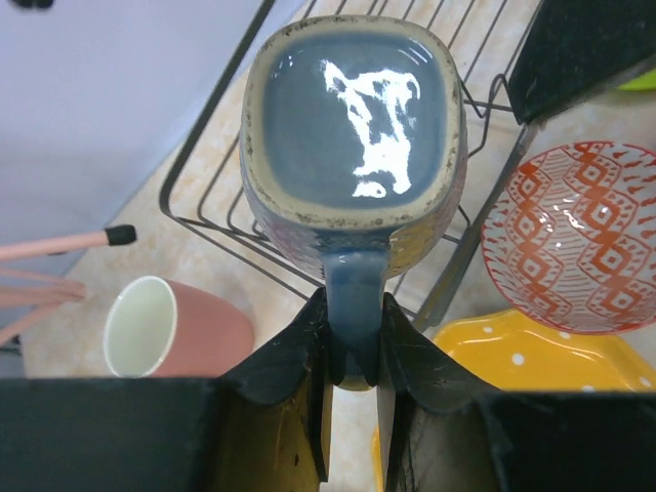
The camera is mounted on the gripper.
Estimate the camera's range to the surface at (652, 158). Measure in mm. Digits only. 237
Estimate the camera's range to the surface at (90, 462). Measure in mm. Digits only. 31
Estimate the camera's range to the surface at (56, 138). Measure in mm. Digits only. 540
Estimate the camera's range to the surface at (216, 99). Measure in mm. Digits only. 376
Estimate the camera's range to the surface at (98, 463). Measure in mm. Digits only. 31
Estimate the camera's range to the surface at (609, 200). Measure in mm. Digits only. 276
